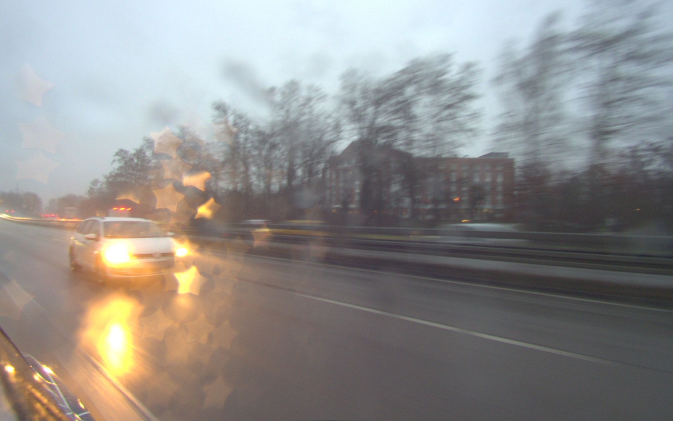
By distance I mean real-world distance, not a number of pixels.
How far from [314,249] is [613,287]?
32.8ft

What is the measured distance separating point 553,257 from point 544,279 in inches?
24.5

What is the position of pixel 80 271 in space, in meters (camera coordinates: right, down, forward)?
(-6.23, 1.49, 8.68)

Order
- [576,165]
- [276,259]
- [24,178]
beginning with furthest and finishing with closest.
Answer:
[576,165] → [276,259] → [24,178]

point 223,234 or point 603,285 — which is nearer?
point 603,285

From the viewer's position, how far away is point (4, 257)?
481 inches

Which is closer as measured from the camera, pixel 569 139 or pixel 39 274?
pixel 39 274

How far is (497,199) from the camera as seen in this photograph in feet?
85.7

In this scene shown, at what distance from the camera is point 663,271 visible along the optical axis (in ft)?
21.8

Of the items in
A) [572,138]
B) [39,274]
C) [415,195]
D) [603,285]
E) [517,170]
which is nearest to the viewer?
[603,285]

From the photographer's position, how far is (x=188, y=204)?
223ft

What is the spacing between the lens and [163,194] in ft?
224

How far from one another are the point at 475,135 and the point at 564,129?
7.02 metres

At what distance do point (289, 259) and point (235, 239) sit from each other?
4810mm

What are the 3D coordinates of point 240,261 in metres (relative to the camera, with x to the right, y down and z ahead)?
(-3.02, 1.69, 11.64)

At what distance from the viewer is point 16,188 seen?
3.56 meters

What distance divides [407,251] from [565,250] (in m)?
3.93

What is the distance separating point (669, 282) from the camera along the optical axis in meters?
7.25

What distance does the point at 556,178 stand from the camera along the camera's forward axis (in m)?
22.4

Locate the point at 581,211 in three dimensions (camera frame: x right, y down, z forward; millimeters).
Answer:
(15544, 110, 21724)

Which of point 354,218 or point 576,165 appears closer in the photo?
point 576,165

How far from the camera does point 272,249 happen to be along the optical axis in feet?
50.9

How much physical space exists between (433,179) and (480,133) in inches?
276
